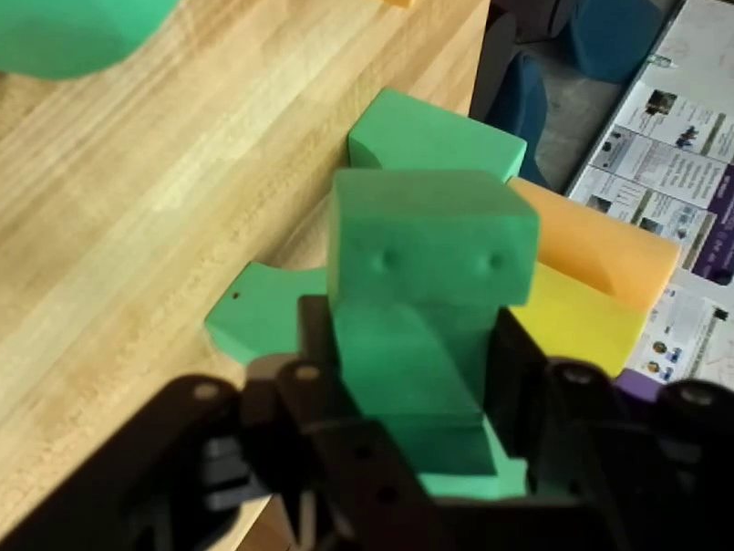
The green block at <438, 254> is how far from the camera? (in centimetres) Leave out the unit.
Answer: 14.3
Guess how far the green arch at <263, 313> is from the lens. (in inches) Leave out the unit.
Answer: 10.9
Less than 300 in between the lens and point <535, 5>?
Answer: yes
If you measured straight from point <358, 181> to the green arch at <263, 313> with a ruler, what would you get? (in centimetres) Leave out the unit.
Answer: 12.7
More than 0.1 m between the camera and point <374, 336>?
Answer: yes
